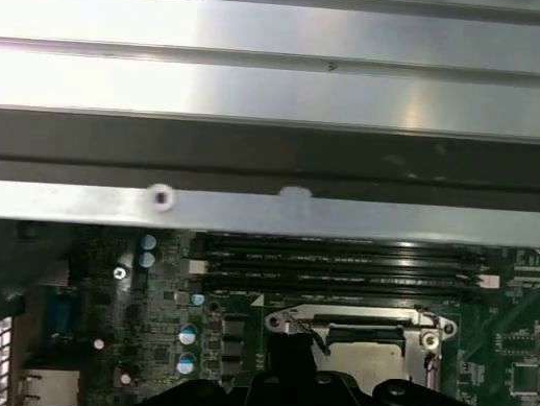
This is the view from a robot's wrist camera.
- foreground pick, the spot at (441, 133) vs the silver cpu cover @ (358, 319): The silver cpu cover @ (358, 319)
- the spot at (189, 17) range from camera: 24.3cm
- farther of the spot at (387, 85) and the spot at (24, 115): The spot at (387, 85)
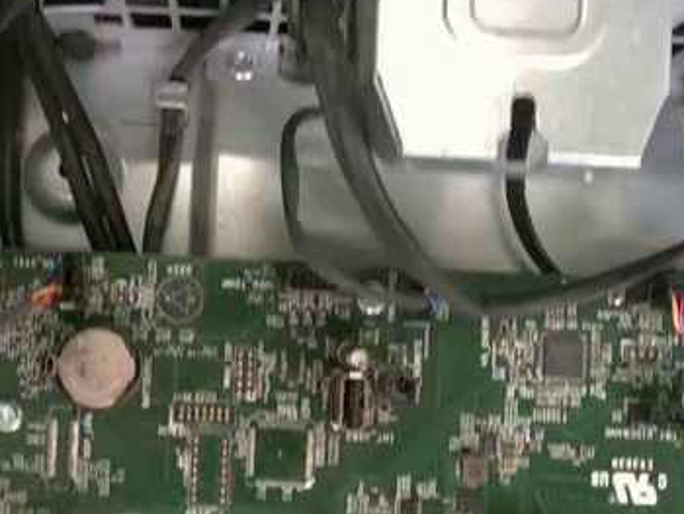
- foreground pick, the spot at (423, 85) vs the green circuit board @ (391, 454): The spot at (423, 85)
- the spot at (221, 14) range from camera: 20.2cm
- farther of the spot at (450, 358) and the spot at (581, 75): The spot at (450, 358)
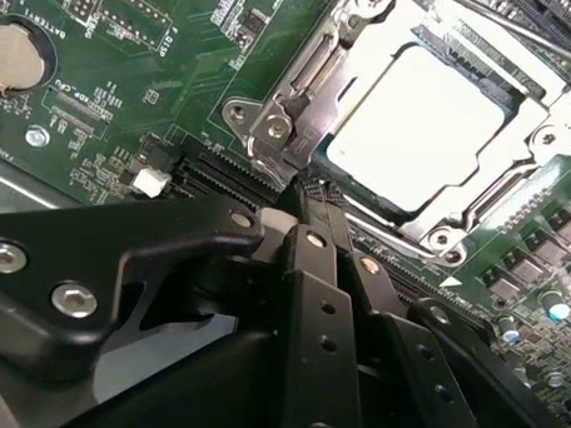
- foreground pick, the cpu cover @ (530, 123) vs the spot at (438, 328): The spot at (438, 328)
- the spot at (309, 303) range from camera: 9.0cm
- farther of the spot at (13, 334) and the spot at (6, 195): The spot at (6, 195)
